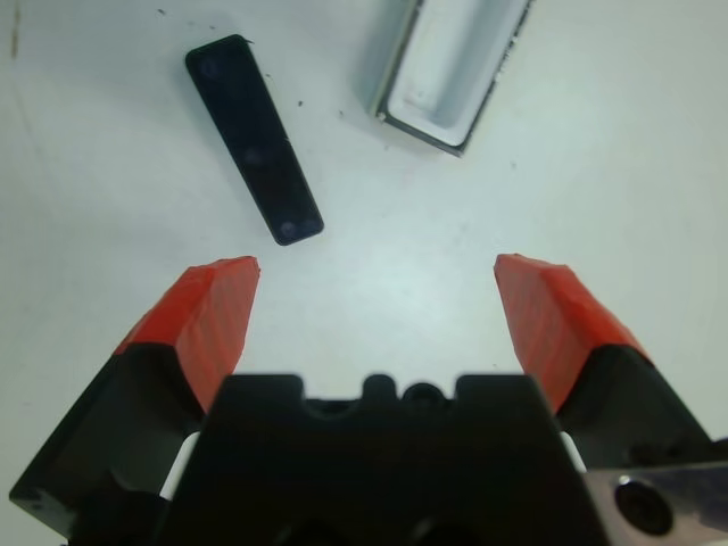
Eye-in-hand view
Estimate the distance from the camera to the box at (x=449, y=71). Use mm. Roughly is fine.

166mm

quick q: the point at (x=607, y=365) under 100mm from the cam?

Yes

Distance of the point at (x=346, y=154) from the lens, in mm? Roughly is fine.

178mm

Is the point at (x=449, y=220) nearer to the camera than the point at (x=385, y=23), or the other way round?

The point at (x=385, y=23)

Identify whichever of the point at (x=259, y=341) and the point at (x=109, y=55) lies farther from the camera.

The point at (x=259, y=341)

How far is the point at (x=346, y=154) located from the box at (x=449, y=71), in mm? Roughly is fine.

64mm

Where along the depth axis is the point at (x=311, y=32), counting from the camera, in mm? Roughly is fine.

151mm

